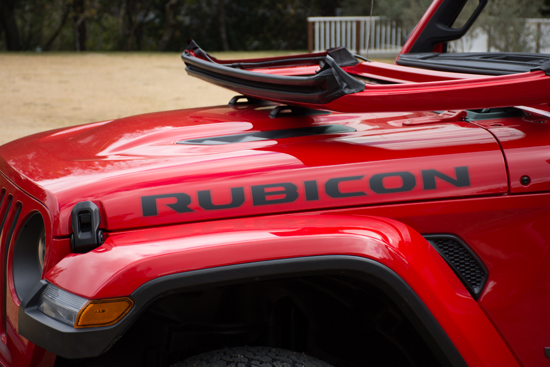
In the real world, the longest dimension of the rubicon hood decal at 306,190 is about 0.71 m.
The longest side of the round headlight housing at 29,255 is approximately 0.21 m.
